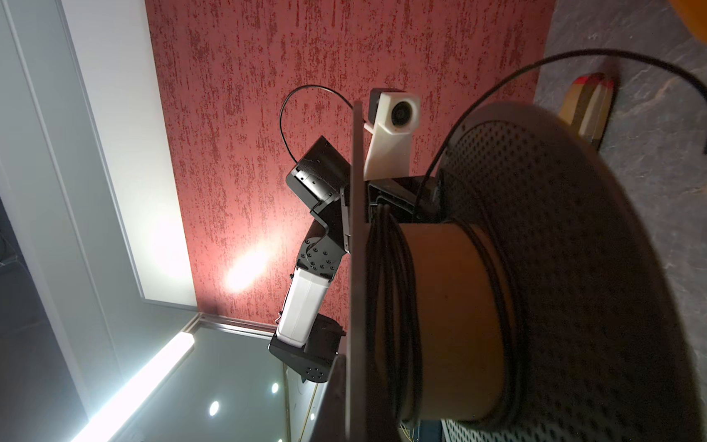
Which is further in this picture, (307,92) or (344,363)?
(307,92)

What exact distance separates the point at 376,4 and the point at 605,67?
454 millimetres

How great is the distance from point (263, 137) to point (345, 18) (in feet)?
1.13

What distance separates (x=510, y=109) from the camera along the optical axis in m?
0.12

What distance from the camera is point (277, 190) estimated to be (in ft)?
2.63

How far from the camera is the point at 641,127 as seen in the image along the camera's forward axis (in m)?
0.31

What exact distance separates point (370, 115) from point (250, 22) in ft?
1.96

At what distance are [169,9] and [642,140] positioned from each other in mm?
958

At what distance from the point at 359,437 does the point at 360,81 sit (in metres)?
0.70

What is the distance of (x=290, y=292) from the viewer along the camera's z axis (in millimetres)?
429

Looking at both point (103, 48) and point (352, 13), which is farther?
point (103, 48)

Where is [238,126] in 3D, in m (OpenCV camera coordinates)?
(-0.315, -0.244, 0.755)

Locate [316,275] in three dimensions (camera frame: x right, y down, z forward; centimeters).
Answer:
(-5.3, 7.2, 40.1)

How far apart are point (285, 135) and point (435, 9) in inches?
17.52

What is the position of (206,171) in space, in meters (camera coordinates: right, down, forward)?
(-0.433, -0.137, 0.819)

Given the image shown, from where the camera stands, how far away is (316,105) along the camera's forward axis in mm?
704

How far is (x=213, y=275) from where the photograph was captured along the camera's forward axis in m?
0.95

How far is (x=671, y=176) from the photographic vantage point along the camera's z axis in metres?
0.27

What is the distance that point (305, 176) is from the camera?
13.37 inches

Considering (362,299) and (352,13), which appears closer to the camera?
(362,299)

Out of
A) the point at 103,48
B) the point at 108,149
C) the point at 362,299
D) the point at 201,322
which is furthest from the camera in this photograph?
the point at 201,322

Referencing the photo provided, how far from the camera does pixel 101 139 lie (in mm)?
848

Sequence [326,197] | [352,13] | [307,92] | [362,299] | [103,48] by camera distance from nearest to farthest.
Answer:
[362,299]
[326,197]
[352,13]
[307,92]
[103,48]
